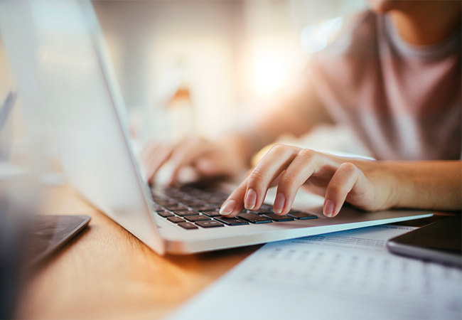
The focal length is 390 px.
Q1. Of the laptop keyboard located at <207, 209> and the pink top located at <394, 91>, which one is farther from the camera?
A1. pink top

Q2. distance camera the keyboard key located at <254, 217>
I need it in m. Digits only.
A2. 0.290

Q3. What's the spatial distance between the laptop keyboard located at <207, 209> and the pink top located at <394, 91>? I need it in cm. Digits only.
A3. 43.7

